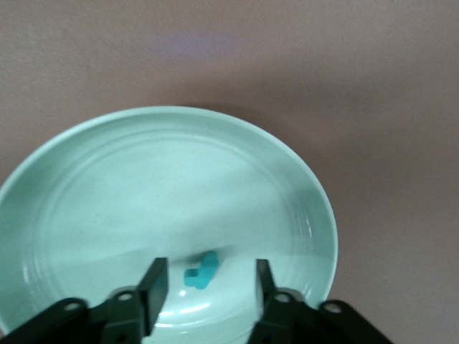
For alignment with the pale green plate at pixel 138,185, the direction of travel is left.
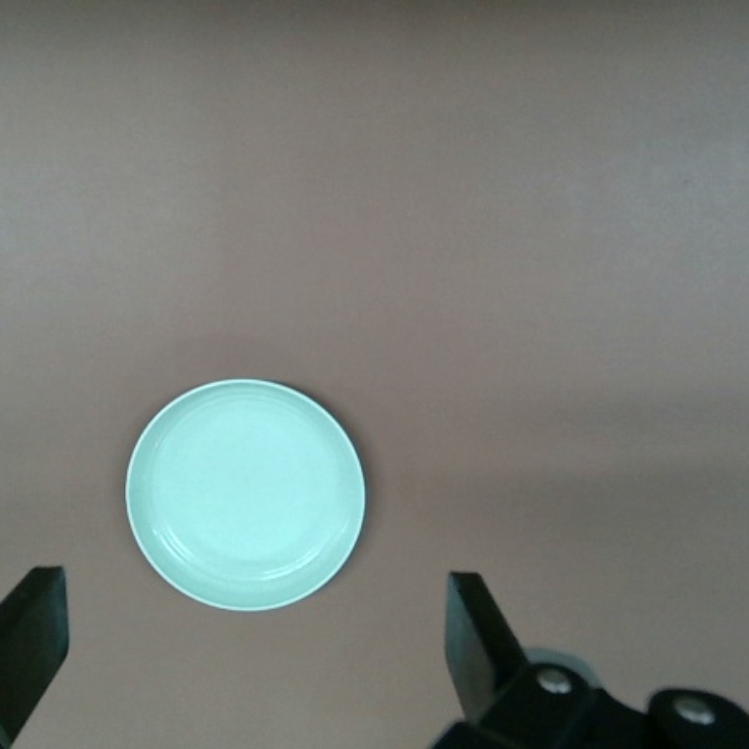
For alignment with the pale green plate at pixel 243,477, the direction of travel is left.
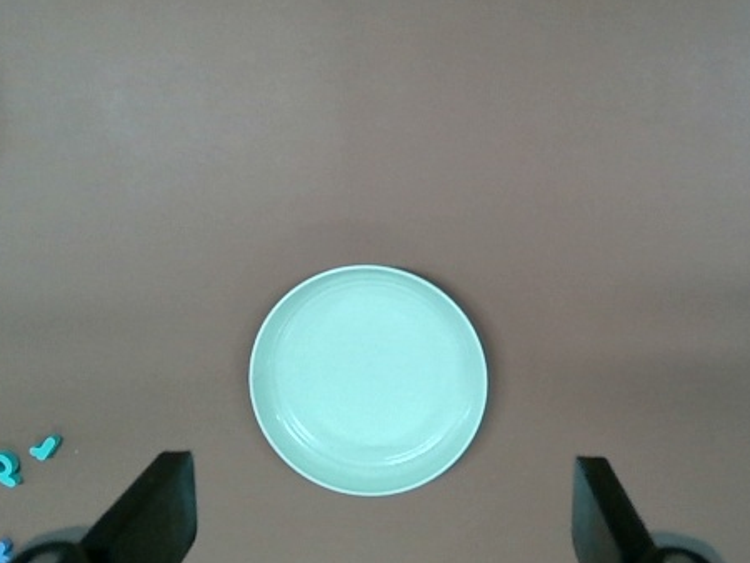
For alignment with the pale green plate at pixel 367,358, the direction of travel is left.
